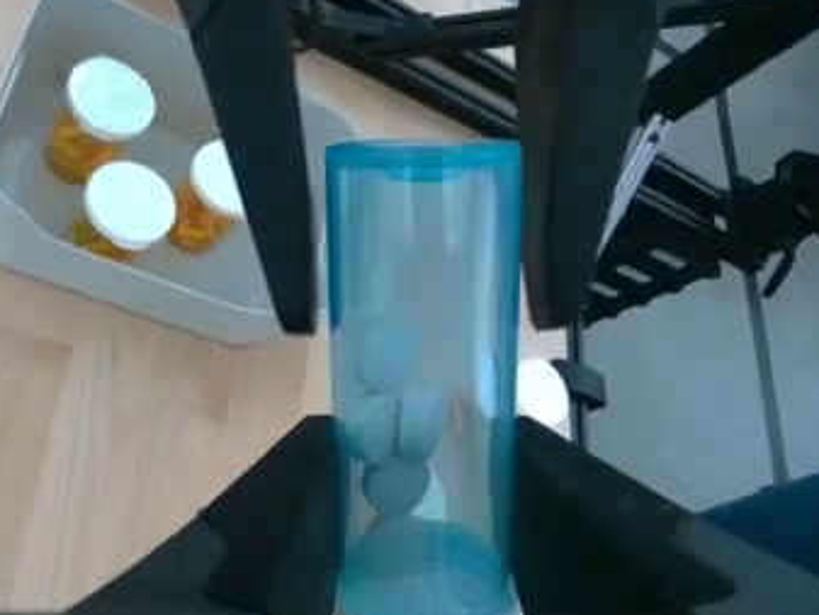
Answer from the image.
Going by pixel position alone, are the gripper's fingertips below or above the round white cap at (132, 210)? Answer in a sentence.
In the photo, the gripper's fingertips are below the round white cap at (132, 210).

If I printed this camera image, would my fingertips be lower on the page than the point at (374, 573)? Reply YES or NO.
NO.

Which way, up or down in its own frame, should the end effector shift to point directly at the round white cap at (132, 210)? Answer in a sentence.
It's down in the gripper's frame.

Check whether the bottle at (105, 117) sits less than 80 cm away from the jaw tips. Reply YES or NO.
YES

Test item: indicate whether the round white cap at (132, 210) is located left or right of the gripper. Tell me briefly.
Left, judging by the image.

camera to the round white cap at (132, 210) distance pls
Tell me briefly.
Somewhere near 39.0 cm.

